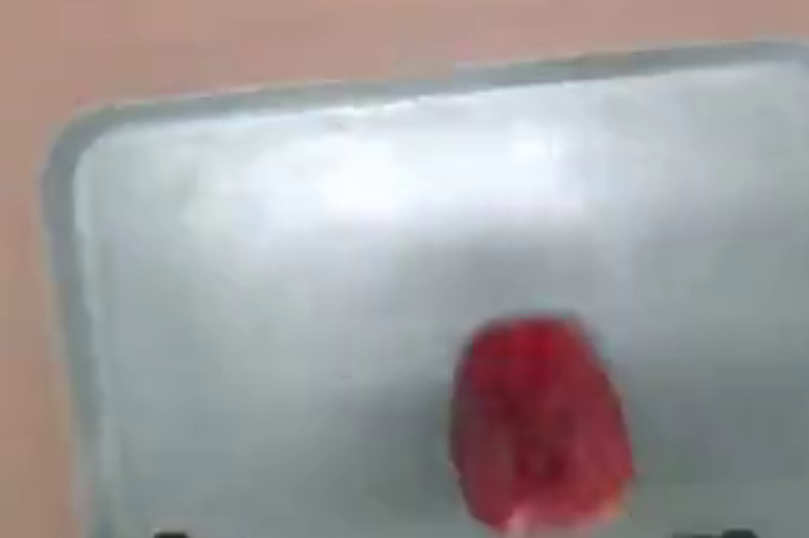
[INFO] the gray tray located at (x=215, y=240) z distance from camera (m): 0.416
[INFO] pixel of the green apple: Not found
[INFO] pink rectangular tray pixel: Not found
